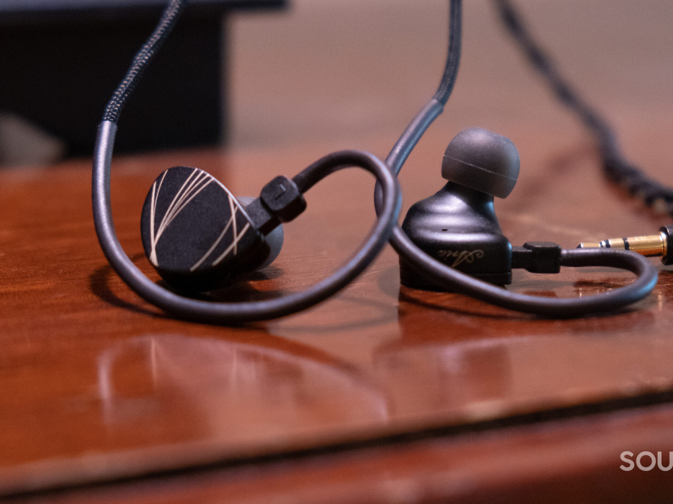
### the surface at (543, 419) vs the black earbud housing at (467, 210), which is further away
the black earbud housing at (467, 210)

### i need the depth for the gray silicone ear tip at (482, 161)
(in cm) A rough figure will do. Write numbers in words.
eighteen centimetres

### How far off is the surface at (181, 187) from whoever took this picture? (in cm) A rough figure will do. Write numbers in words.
seventeen centimetres

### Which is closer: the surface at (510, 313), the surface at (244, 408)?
the surface at (244, 408)

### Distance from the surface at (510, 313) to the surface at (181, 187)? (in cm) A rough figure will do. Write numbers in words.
five centimetres

